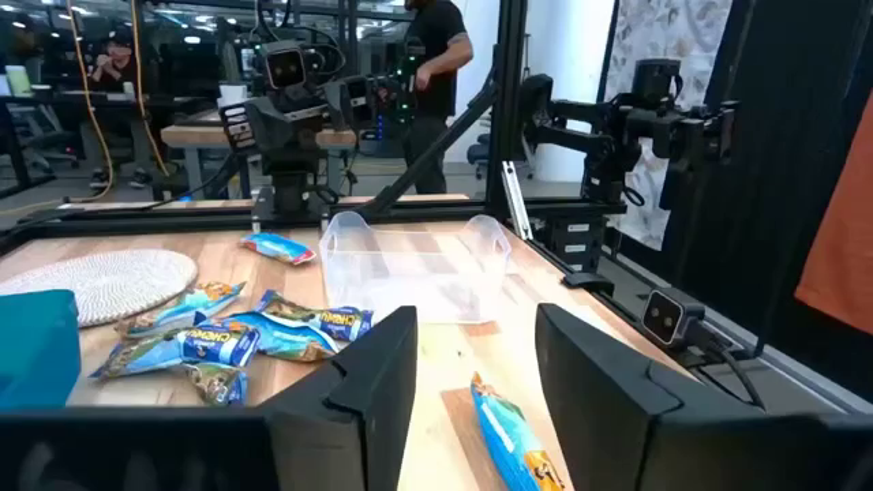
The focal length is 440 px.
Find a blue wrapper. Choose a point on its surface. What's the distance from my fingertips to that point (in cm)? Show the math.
Where the fingertips would meet: at (480, 327), depth ~ 11.0 cm
Blue wrapper: at (223, 345), depth ~ 35.6 cm
Ahead = object depth - fingertip depth = 35.6 - 11.0 = 24.6 cm
Right of the fingertips ~ -18.6 cm
Down from the fingertips ~ 5.9 cm
Distance = sqrt(ahead**2 + right**2 + down**2) = sqrt(24.6**2 + (-18.6)**2 + 5.9**2) = 31.4 cm
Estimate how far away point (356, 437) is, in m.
0.06
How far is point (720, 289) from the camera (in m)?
2.23
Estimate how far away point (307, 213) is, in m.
0.73
